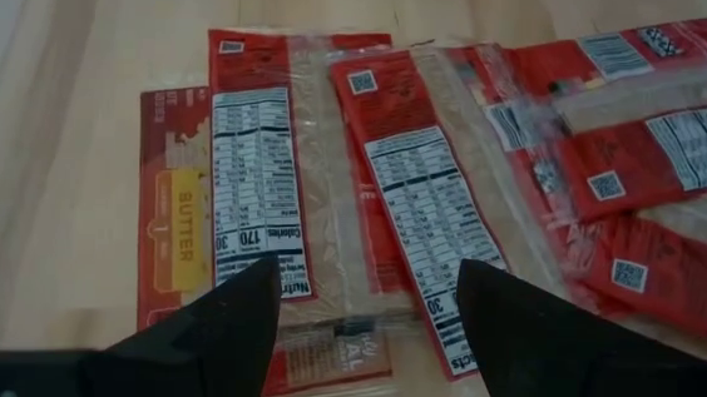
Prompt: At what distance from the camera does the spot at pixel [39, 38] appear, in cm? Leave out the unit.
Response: 25.3

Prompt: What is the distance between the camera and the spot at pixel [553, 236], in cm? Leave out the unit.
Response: 17.1

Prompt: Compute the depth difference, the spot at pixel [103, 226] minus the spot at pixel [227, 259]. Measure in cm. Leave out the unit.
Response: 3.9

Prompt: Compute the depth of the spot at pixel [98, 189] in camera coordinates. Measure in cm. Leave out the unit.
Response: 20.7

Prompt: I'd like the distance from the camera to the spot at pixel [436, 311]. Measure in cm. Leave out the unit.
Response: 15.5

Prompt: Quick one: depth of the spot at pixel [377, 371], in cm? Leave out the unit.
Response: 16.5

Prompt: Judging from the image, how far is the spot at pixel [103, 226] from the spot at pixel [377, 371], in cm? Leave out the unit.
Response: 15.1

